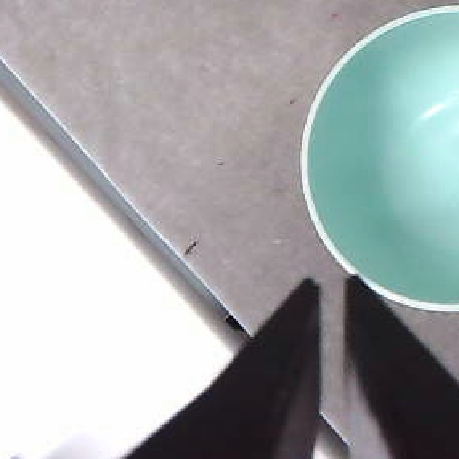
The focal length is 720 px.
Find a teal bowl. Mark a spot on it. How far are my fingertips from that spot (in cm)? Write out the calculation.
Where the fingertips would meet: at (334, 301), depth ≈ 12.3 cm
Teal bowl: at (456, 138), depth ≈ 33.4 cm
Forward = object depth − fingertip depth = 33.4 − 12.3 = 21.1 cm
Right of the fingertips ≈ 5.8 cm
Down from the fingertips ≈ -2.5 cm
Straight-line distance = √(forward² + right² + down²) = √(21.1² + 5.8² + (-2.5)²) = 22.0 cm
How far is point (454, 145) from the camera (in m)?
0.334
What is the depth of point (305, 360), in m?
0.095
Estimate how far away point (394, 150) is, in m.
0.335
